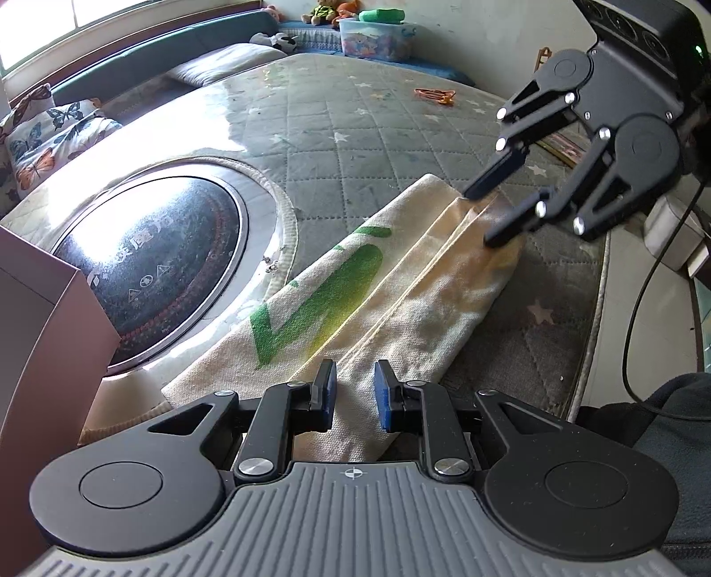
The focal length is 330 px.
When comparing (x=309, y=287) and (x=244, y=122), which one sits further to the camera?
(x=244, y=122)

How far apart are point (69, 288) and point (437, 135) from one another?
1.264 ft

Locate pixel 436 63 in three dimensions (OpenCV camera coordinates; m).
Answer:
(0.522, -1.443, 1.658)

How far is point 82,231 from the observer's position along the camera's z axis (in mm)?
267

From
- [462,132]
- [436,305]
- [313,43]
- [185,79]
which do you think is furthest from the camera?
[313,43]

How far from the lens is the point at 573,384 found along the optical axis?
176 mm

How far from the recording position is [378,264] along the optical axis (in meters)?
0.216

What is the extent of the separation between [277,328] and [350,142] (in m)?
0.244

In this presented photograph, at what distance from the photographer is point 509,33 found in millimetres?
1280

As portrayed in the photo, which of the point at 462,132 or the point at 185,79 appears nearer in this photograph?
the point at 462,132

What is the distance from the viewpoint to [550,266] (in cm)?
23.6

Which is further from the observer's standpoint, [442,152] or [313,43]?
[313,43]

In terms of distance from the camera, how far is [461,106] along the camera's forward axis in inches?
16.73

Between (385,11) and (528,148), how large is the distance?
192.5cm

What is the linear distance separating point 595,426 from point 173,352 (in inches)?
13.12

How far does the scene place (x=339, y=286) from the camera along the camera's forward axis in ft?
0.676

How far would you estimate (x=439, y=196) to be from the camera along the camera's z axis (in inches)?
9.84

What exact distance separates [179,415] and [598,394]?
1.168 m

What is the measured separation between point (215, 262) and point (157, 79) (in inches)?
78.77

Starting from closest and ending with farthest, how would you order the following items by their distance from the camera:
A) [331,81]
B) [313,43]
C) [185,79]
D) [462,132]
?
[462,132] → [331,81] → [185,79] → [313,43]

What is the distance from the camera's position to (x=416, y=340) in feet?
0.592

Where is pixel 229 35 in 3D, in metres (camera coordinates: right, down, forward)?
(-0.823, -1.735, 1.602)

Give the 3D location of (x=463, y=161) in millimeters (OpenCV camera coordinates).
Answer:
(118, -141, 321)
